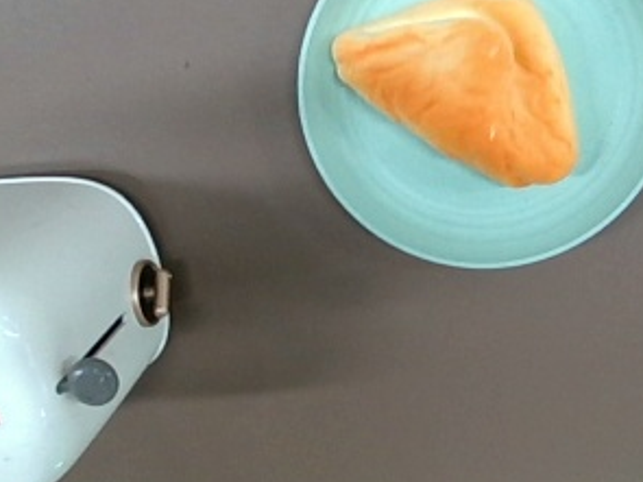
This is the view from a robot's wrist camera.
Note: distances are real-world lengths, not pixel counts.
| line length pixel x=42, y=16 to pixel x=216, y=42 | 10 centimeters |
| lens-to-toaster button at pixel x=92, y=380 distance | 40 centimeters |
| pixel x=511, y=467 camera range | 55 centimeters |
| pixel x=214, y=448 vs pixel x=216, y=42 nearer | Pixel x=216, y=42 |
| pixel x=42, y=16 depth estimate | 49 centimeters |
| true distance the toaster button at pixel x=92, y=380 to pixel x=297, y=197 | 17 centimeters |
| 3D dist pixel x=105, y=25 to pixel x=596, y=354 | 35 centimeters |
